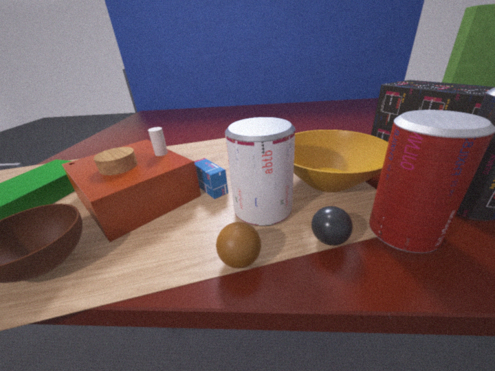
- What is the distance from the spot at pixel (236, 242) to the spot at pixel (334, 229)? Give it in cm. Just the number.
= 9.3
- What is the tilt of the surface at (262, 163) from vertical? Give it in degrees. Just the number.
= 0
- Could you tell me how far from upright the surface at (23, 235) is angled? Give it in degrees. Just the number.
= 33
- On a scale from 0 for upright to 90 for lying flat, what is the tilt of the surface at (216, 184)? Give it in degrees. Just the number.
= 0
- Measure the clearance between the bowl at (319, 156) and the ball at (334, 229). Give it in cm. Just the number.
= 3.9
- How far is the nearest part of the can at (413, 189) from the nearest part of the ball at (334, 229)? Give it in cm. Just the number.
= 2.7
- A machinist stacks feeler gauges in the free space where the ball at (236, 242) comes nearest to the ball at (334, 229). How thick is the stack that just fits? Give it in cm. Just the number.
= 5.6
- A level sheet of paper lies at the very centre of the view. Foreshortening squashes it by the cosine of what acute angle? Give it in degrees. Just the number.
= 60
